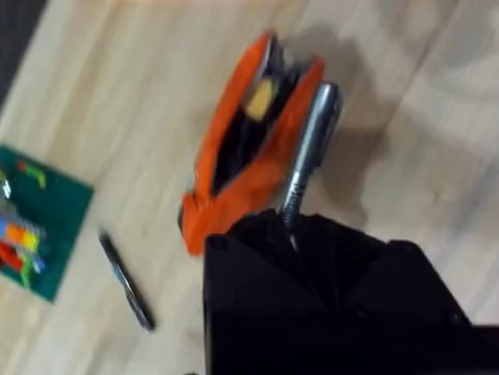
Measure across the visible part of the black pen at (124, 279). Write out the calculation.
Physical size: about 13.5 cm
Edge pixels: (99, 233), (151, 330)
Size in pixels = sqrt((151 - 99)^2 + (330 - 233)^2) = 110 px
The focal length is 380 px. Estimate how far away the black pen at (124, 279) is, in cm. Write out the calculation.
Distance from the camera = focal length * physical size / size in pixels = 380 * 13.5 / 110 = 46.6 cm
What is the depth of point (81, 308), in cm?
49.2
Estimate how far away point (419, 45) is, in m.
0.393
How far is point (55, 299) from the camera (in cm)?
50.2
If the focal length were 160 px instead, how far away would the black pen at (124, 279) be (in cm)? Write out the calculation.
Distance from the camera = focal length * physical size / size in pixels = 160 * 13.5 / 110 = 19.6 cm
